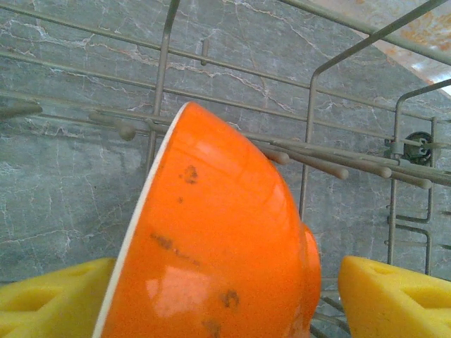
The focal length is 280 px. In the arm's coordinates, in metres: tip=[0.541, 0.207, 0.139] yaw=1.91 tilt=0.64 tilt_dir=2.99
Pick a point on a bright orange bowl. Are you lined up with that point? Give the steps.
Bright orange bowl: at (218, 260)
Spot straight below the gripper: (229, 270)
Error right in the image ≈ -0.012 m
Error up in the image ≈ 0.010 m
Image right, in the arm's axes = (cos(yaw), sin(yaw)) = (cos(1.91), sin(1.91)) = (-0.333, 0.943)
Image up, in the arm's axes = (-sin(yaw), cos(yaw)) = (-0.943, -0.333)
Move = error right × image right + error up × image up = -0.012 × (-0.333, 0.943) + 0.010 × (-0.943, -0.333) = (-0.005, -0.015) m
New position = tip + move = (0.541, 0.207) + (-0.005, -0.015) = (0.536, 0.192) m
Distance to move = √((-0.005)² + (-0.015)²) = 0.016 m
Lined up (within 0.02 m)? 0.016 < 0.02, so yes
